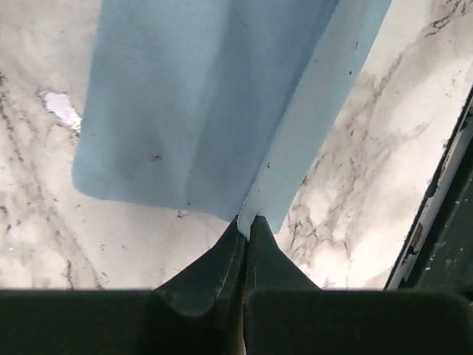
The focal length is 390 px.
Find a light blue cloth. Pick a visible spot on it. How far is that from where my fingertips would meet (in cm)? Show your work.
Where the fingertips would meet: pixel (251, 222), depth ~ 14.9 cm
Light blue cloth: pixel (236, 32), depth ~ 12.3 cm
Ahead = object depth - fingertip depth = 12.3 - 14.9 = -2.6 cm
Right of the fingertips ~ -0.4 cm
Down from the fingertips ~ -6.3 cm
Distance = sqrt(ahead**2 + right**2 + down**2) = sqrt((-2.6)**2 + (-0.4)**2 + (-6.3)**2) = 6.8 cm
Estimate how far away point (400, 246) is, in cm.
20.3
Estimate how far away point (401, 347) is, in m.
0.03
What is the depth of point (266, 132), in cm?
14.4
